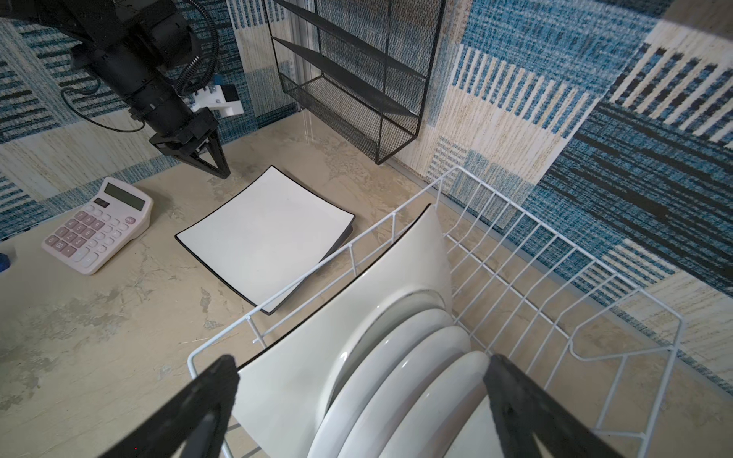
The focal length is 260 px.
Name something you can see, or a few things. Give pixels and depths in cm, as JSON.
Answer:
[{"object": "round white plates", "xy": [405, 377], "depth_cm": 19.1}, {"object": "leaning square plate", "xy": [317, 357], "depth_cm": 17.6}]

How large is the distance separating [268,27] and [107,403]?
2.341 ft

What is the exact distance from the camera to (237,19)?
22.15 inches

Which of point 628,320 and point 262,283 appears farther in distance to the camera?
point 628,320

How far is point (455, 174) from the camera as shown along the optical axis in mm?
551

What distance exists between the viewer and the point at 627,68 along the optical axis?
1.007 ft

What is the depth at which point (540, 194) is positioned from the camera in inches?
17.64

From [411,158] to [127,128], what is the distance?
1.996 feet

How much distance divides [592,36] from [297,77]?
62.1 cm

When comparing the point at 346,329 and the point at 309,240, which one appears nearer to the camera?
the point at 346,329

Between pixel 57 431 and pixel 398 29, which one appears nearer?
pixel 57 431

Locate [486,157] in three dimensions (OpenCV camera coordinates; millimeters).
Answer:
(233, -121, 486)

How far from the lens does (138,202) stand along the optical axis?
17.96 inches

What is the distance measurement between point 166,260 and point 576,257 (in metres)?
0.707

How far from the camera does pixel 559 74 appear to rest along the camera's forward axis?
0.353m

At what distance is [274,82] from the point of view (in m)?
0.701

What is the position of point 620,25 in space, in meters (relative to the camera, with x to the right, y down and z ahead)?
(0.294, -0.215, 0.294)

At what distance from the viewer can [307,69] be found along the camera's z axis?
2.213ft
